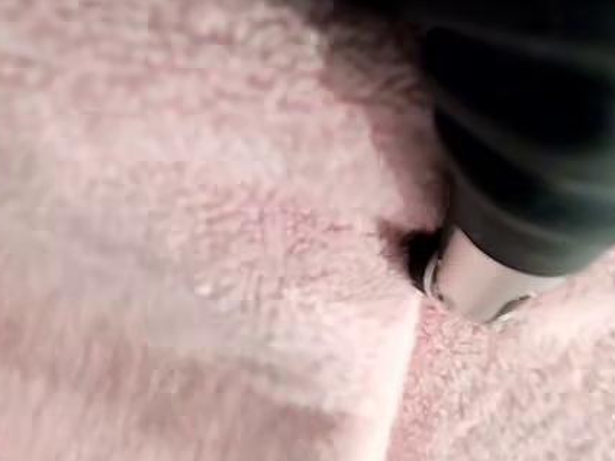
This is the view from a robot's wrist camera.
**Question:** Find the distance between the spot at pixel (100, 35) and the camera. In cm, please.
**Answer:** 9.1 centimeters

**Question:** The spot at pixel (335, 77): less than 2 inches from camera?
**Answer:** nope

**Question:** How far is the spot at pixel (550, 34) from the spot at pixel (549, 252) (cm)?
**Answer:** 3.9 centimeters

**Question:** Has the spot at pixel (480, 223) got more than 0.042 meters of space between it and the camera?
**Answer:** yep

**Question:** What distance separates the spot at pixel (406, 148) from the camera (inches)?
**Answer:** 3.5 inches

